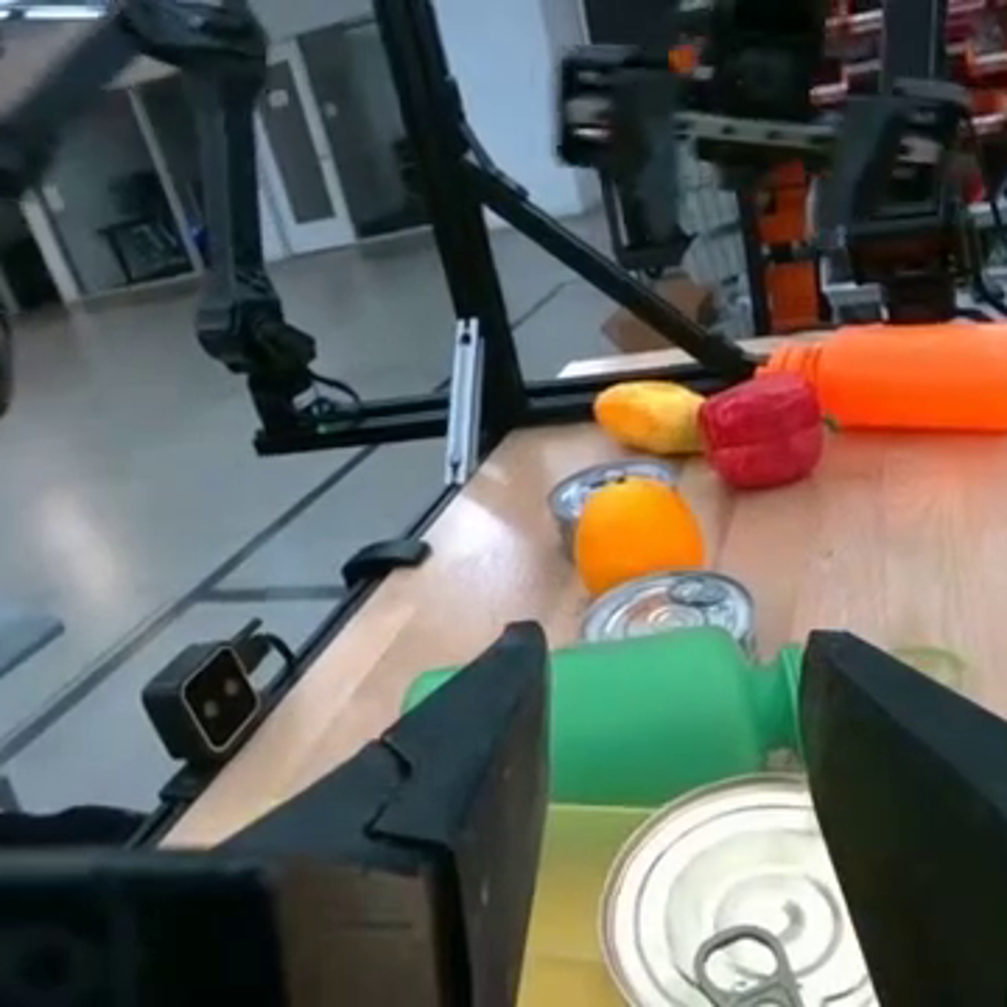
Any idea how wide the red bell pepper is? A rough figure will do. Tell me briefly.
The red bell pepper: about 8 cm.
Tell me the distance from the viewpoint to the orange bottle. A rough figure will do. Tell me briefly.
Roughly 60 cm from the viewpoint.
